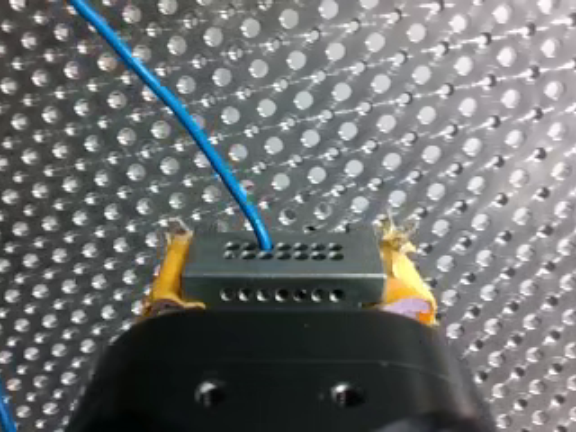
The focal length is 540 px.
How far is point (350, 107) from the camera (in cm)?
27.5
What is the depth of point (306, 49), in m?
0.27
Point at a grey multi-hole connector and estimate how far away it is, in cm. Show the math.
Location: (321, 269)
Endpoints: (182, 273), (381, 266)
Size in the image = √((381 − 182)² + (273 − 266)²) = 199 px
True size ≈ 4.3 cm
Distance = focal length × true size ÷ size in the image = 540 × 4.3 ÷ 199 = 11.7 cm
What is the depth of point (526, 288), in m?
0.29
